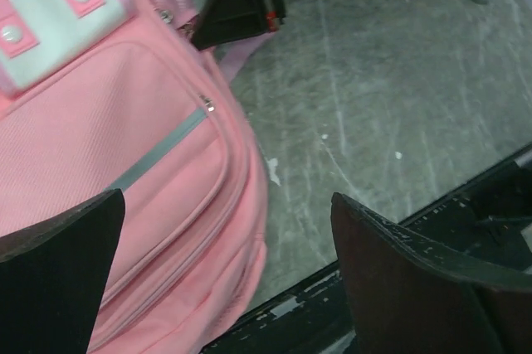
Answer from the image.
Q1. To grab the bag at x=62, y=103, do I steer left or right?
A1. left

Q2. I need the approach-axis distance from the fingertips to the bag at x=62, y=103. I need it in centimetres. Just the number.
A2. 11.2

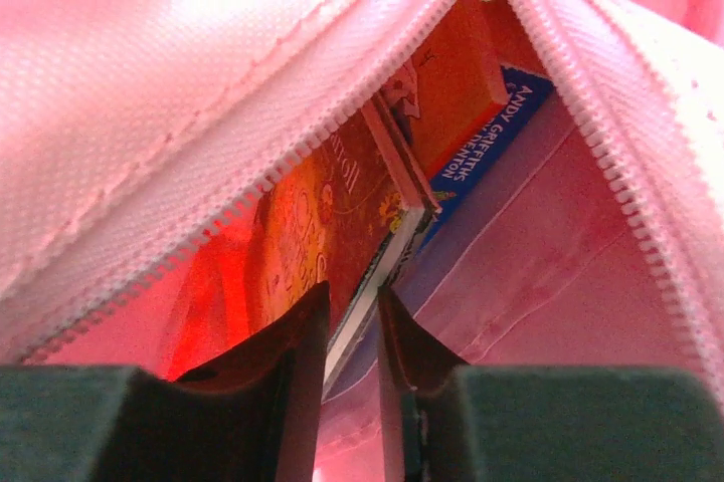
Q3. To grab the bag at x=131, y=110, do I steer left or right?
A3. left

